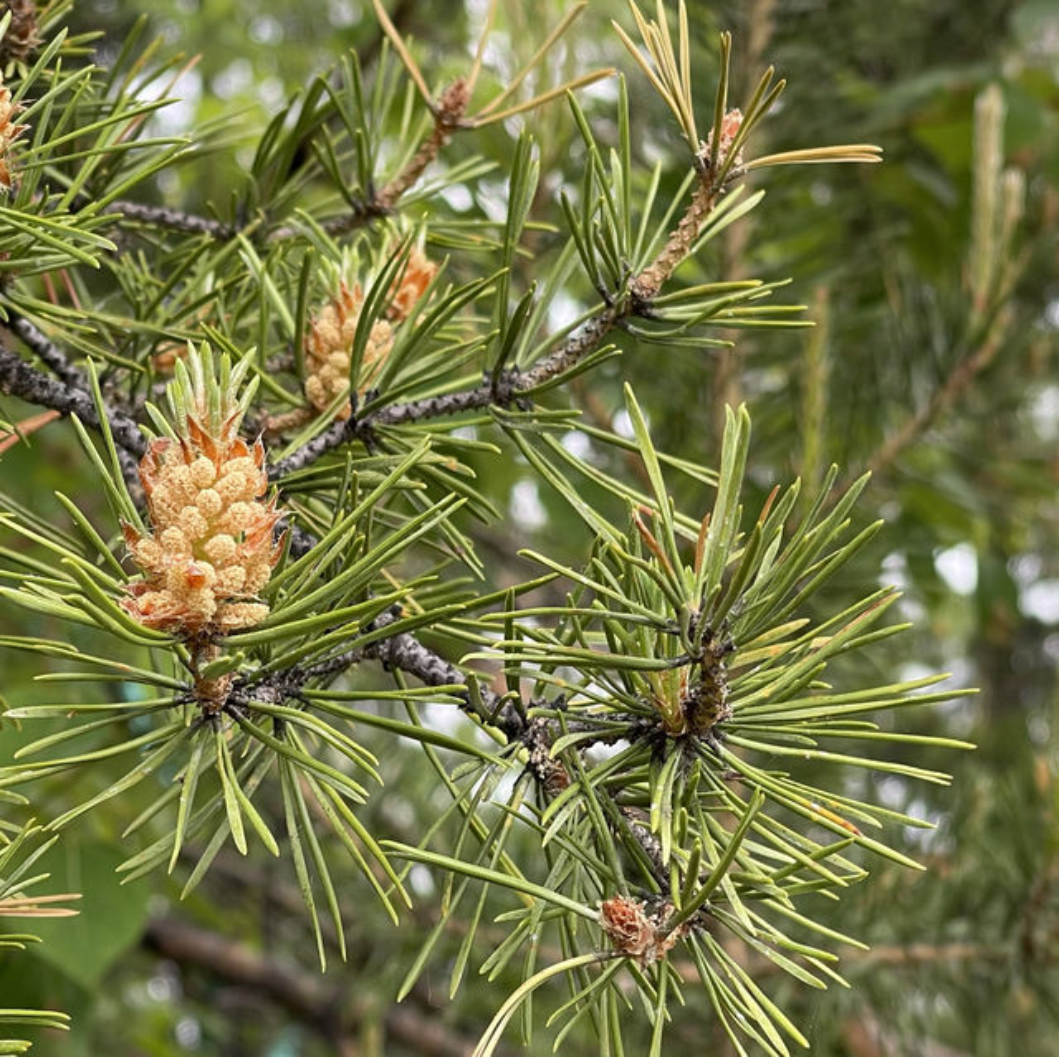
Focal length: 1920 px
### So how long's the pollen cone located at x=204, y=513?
41 mm

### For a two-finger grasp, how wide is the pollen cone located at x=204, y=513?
22 mm

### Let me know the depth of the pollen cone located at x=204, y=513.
281 mm

